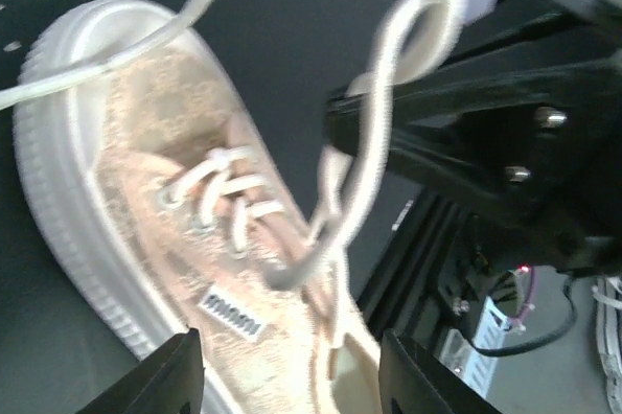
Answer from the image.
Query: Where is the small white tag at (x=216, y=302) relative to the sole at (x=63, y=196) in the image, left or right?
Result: Right
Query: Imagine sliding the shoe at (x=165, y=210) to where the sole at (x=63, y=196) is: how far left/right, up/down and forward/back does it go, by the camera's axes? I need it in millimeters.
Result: Left: 37 millimeters, up: 5 millimeters and back: 2 millimeters
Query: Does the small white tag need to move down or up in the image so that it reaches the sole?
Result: Up
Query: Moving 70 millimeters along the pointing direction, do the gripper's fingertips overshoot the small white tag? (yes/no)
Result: Yes
